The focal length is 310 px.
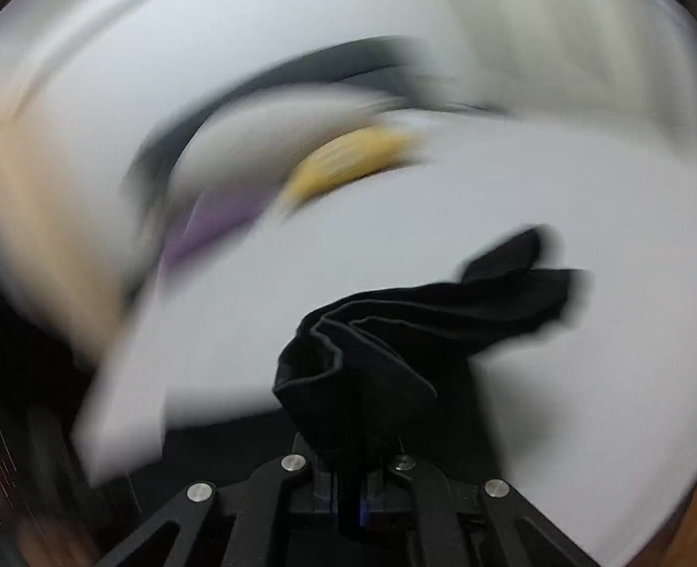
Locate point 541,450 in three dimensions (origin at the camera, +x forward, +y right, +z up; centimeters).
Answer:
(15.6, 13.2, -10.8)

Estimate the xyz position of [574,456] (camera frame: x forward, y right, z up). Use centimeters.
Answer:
(14.0, 15.2, -10.8)

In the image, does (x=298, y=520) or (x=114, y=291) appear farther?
(x=114, y=291)

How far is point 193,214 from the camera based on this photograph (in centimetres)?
93.4

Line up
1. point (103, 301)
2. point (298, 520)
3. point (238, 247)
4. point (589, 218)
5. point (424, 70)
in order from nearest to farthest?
point (298, 520) → point (589, 218) → point (238, 247) → point (103, 301) → point (424, 70)

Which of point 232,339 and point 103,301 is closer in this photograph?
point 232,339

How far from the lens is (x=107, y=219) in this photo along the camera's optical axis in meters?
1.72

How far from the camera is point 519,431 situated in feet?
0.57

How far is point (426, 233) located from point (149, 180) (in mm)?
1973

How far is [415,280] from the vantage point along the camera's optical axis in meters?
0.36

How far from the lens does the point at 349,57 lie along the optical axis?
168.4cm

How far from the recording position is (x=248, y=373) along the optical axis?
0.33 meters

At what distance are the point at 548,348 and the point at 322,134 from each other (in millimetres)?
1194

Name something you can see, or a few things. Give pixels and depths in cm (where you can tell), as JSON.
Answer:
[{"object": "bed", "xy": [593, 224], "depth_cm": 32.8}, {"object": "pants", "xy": [392, 336]}]

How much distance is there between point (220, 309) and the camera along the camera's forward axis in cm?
49.4

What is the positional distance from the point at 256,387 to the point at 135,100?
226.0 cm

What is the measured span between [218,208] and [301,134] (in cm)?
49.1

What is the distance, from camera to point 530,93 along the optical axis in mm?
1743
